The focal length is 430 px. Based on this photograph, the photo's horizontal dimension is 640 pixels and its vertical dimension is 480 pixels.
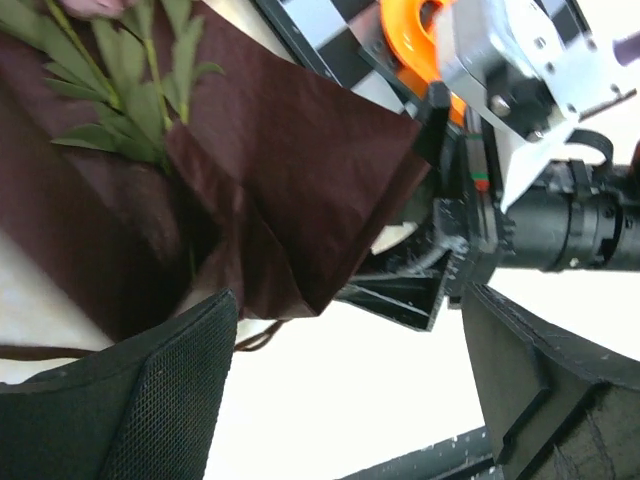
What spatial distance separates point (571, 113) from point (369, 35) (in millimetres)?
219

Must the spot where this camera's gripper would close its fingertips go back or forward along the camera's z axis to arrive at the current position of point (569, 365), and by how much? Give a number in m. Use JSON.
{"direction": "back", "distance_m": 0.071}

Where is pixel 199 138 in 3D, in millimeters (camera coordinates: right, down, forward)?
(-75, -64, 279)

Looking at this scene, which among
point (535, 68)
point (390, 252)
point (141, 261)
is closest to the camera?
point (535, 68)

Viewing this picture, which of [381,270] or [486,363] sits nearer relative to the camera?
[486,363]

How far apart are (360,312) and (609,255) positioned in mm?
182

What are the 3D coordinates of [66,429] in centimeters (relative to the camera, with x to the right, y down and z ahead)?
(-3.6, 2.7, 6.5)

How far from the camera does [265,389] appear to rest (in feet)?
0.98

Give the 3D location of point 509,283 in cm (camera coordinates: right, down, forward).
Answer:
(18.2, 4.2, 40.0)

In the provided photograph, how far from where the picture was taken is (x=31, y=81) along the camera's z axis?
0.792ft

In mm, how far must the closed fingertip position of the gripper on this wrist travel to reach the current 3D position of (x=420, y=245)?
50

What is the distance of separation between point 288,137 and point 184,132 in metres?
0.06

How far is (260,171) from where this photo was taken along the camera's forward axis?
0.28 m

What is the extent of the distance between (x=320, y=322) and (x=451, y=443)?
0.17m

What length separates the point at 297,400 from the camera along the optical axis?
1.013 ft

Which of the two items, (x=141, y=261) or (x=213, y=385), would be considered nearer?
(x=213, y=385)

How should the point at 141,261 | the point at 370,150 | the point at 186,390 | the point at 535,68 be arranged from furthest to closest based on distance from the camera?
the point at 141,261 > the point at 370,150 > the point at 535,68 > the point at 186,390

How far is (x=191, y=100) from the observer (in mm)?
278

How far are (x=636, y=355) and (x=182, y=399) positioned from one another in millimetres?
567

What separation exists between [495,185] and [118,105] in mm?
209

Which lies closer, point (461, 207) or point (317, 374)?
point (461, 207)

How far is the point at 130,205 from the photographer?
0.26 meters

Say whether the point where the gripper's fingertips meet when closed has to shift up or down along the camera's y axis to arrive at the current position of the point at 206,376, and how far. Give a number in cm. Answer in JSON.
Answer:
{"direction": "down", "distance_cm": 1.8}

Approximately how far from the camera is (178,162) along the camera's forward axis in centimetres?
26.8

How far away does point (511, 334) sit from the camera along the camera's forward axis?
0.11 m

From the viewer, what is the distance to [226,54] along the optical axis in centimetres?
28.1

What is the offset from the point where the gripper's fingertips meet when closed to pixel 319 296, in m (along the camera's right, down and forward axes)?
(-0.012, 0.014, 0.105)
